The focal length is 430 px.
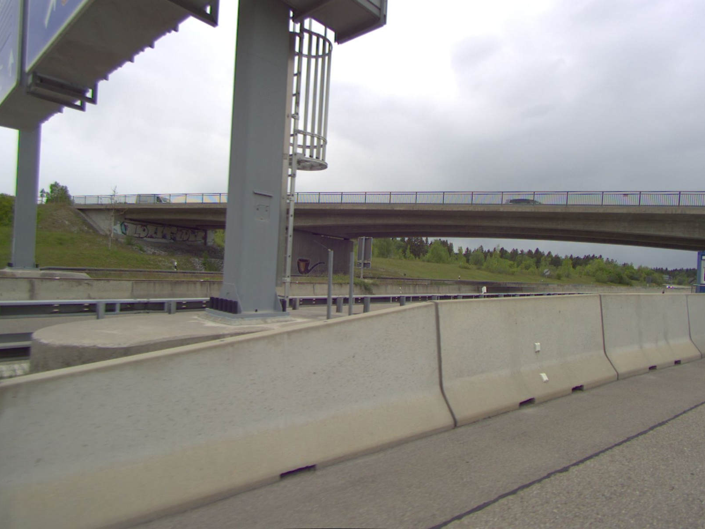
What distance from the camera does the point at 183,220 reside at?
5968 centimetres

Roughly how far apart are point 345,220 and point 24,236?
104ft

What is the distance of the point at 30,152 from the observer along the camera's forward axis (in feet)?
52.1

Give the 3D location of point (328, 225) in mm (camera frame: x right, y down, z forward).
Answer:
(-2848, -4403, 51469)

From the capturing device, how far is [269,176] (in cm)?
591

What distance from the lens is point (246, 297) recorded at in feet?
18.8

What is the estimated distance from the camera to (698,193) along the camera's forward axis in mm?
33416

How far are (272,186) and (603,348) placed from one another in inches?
207

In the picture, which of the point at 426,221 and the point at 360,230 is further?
the point at 360,230

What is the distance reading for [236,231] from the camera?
562 centimetres

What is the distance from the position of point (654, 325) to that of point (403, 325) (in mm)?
5895

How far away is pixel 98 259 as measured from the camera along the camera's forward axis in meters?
39.5

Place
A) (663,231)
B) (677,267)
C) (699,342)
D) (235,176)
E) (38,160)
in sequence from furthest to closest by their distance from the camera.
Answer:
(677,267) > (663,231) > (38,160) > (699,342) > (235,176)

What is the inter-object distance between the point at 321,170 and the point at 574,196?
115ft

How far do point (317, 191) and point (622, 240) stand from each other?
3177cm

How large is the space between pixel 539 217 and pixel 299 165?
120 ft

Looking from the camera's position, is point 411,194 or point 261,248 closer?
point 261,248

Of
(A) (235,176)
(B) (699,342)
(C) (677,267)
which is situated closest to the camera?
(A) (235,176)

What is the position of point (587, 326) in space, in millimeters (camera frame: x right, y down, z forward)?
(3266, 835, 6165)

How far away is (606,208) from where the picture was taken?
35.3 m

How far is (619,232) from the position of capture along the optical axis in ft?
135

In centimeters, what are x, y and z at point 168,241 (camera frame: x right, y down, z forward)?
(-2638, -312, 6101)

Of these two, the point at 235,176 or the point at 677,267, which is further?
the point at 677,267
